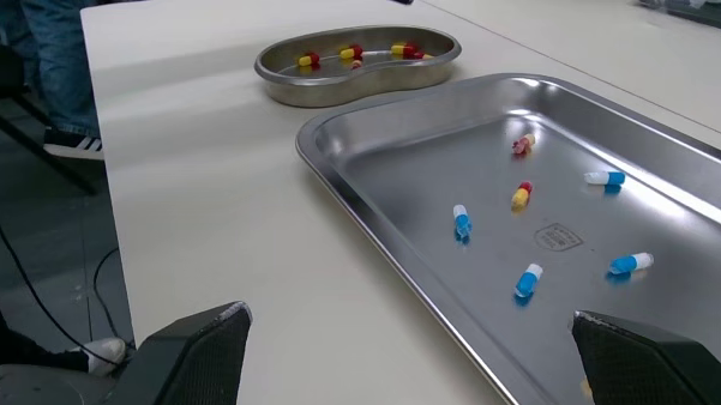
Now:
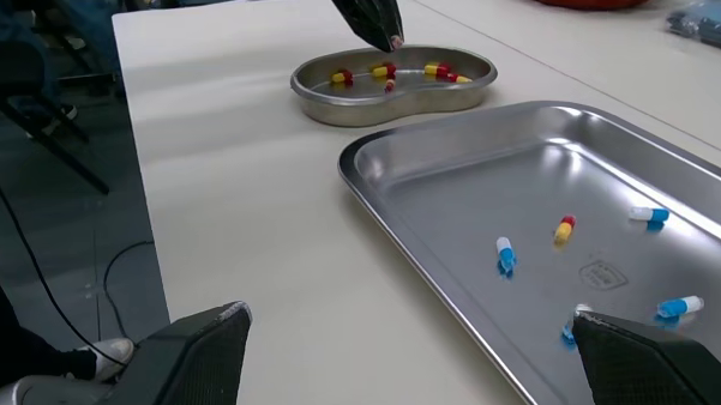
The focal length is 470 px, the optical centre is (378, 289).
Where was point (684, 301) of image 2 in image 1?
[634, 257]
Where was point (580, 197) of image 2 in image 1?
[538, 164]
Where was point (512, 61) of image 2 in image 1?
[480, 39]
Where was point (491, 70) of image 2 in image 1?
[454, 46]
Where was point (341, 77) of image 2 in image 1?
[308, 60]
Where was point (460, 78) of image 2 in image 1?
[424, 56]
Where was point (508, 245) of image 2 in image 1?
[463, 211]
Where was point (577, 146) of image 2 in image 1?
[538, 117]
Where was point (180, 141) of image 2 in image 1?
[145, 129]
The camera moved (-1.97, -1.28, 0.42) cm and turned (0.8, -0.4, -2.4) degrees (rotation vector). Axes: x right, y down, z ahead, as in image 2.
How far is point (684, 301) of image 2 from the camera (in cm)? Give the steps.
Same point in image 1: (634, 257)
Lens distortion: small
Corrected for the turn = (634, 257) rotated by (-0.8, 0.4, 2.4) degrees = (639, 274)
Shift in x = 639 - 684 = -45 px
Pixels from centre = 639 - 378 = 261 px
Depth = (focal length * move right - pixels from centre * move ahead) / shift = (470 * (-1.97) - 261 * 0.42) / (-45) = (-925.9 - 109.62) / (-45) = -1035.52 / (-45) = 23.0 cm
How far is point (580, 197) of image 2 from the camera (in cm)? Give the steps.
Same point in image 1: (538, 164)
Lens distortion: small
Corrected for the turn = (538, 164) rotated by (-0.8, 0.4, 2.4) degrees = (546, 178)
Shift in x = 546 - 580 = -34 px
Pixels from centre = 546 - 378 = 168 px
Depth = (focal length * move right - pixels from centre * move ahead) / shift = (470 * (-1.97) - 168 * 0.42) / (-34) = (-925.9 - 70.56) / (-34) = -996.46 / (-34) = 29.3 cm
